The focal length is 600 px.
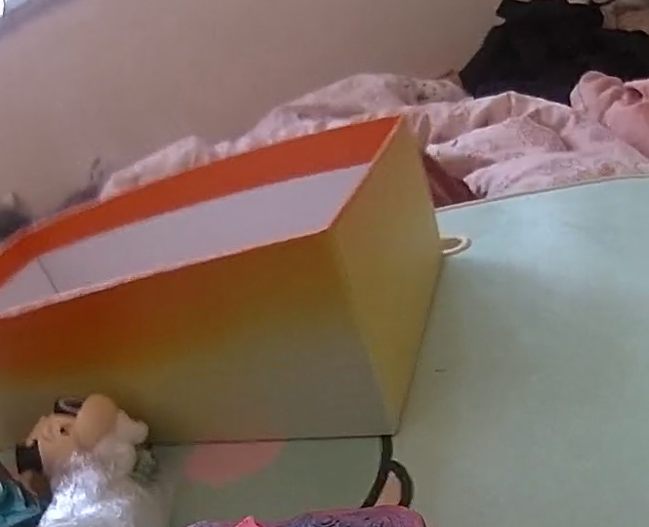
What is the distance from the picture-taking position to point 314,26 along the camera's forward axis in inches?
50.10

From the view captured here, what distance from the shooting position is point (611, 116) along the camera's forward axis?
1.900 feet

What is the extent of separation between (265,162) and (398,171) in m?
0.084

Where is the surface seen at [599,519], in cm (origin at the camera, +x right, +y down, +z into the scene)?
(6.8, 5.7, 12.5)

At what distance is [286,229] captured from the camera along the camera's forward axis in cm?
28.2

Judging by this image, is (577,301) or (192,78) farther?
(192,78)

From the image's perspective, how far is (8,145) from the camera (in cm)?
135.7

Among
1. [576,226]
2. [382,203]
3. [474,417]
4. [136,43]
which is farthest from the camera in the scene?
[136,43]

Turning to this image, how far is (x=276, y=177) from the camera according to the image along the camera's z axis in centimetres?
28.3

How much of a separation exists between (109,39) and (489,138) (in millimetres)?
1021

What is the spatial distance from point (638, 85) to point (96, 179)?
3.951 feet

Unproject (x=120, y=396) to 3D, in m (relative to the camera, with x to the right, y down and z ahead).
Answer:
(-0.070, 0.043, 0.194)

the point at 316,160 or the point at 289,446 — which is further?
the point at 316,160

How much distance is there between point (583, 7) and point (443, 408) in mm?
1105

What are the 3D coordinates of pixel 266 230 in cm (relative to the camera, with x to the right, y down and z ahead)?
(-2.7, -1.6, 28.5)

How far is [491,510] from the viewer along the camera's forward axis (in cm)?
13.8

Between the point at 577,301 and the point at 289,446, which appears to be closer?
the point at 289,446

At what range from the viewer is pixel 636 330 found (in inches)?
7.33

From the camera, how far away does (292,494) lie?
0.165 meters

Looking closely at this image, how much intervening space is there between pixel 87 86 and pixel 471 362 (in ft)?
4.431

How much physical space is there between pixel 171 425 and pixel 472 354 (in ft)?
0.349

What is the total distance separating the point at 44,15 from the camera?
1244mm

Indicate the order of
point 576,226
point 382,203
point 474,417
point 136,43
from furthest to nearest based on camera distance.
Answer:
point 136,43, point 576,226, point 382,203, point 474,417
